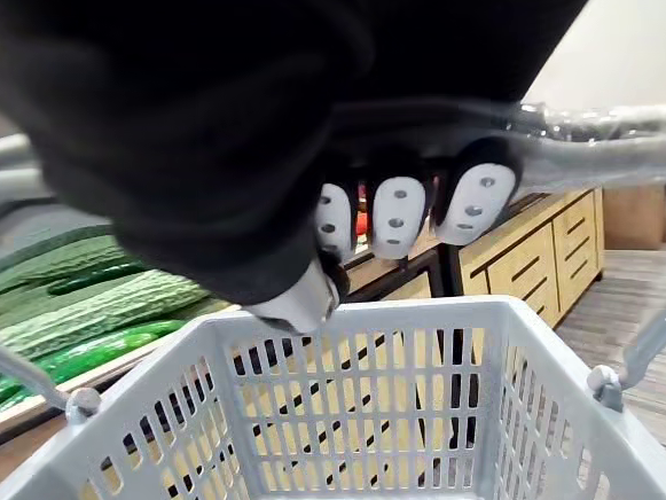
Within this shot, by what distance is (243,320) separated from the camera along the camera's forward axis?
0.28 m

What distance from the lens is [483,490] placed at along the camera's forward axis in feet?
0.95

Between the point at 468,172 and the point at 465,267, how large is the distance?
0.88 meters

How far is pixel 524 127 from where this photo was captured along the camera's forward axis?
0.07 m

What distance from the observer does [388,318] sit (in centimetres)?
26.8

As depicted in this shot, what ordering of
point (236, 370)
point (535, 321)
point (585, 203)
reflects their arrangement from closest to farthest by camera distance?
1. point (535, 321)
2. point (236, 370)
3. point (585, 203)

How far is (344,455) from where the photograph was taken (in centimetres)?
30.4

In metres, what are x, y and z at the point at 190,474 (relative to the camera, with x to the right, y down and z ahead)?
(-0.096, 0.152, 0.227)

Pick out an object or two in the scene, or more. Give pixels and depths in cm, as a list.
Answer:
- handle (632, 151): 7.0 cm

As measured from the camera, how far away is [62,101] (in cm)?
4.5

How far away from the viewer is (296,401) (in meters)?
0.31

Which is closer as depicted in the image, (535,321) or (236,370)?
(535,321)

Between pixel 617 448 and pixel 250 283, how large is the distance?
0.14 meters

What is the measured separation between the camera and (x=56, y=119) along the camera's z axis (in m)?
0.05

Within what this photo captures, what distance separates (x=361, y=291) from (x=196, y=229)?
58.1 cm

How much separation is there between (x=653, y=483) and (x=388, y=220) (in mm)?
110

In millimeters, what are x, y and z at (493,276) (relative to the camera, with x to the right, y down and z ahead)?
(468, 79, 1005)

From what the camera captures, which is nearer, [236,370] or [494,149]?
[494,149]
